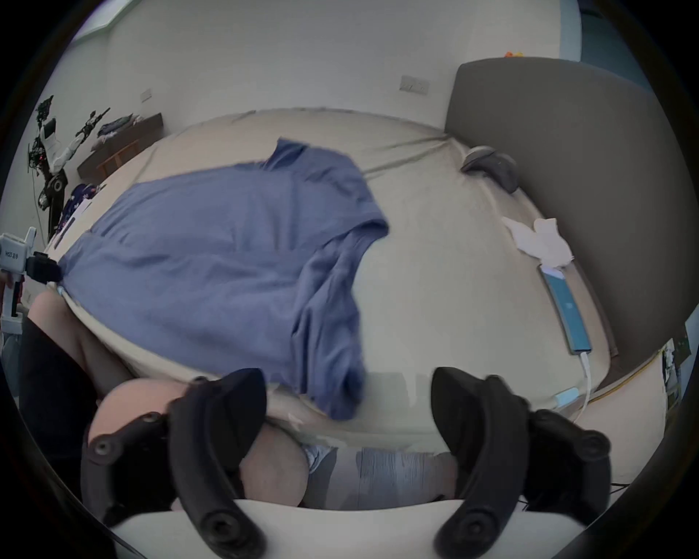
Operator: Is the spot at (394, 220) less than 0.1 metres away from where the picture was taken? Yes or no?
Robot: No
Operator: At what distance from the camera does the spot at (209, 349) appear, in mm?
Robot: Around 148 millimetres.
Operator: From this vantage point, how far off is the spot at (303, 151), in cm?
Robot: It's roughly 37.5 centimetres from the lens.
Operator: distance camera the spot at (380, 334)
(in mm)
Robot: 173 millimetres.
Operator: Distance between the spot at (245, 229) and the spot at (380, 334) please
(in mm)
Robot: Roughly 202 millimetres.
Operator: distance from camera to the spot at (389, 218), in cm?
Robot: Somewhere near 27.3 centimetres.
